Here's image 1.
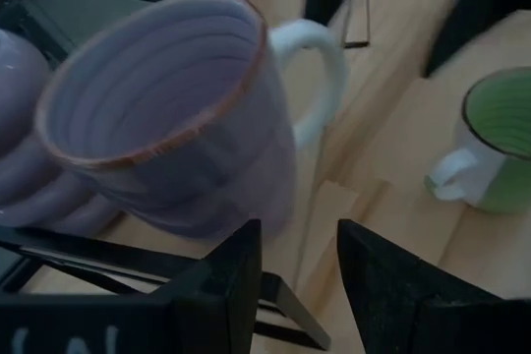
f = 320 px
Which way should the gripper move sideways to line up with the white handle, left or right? Right.
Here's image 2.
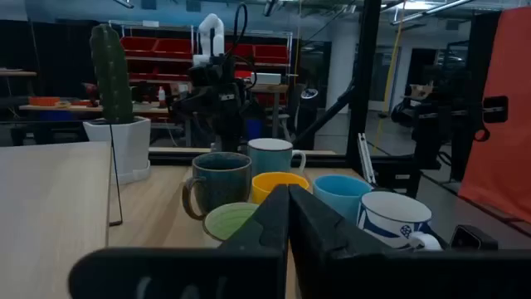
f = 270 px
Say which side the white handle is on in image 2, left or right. Right.
